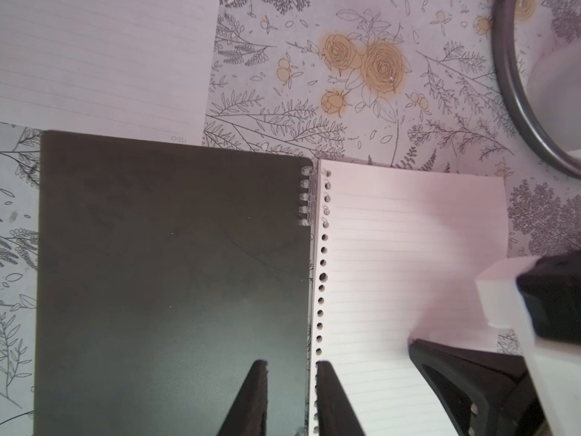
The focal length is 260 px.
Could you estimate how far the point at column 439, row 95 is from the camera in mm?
234 mm.

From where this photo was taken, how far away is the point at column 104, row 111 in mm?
183 mm.

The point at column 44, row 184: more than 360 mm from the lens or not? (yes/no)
No.

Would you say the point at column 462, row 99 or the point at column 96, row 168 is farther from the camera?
The point at column 462, row 99.

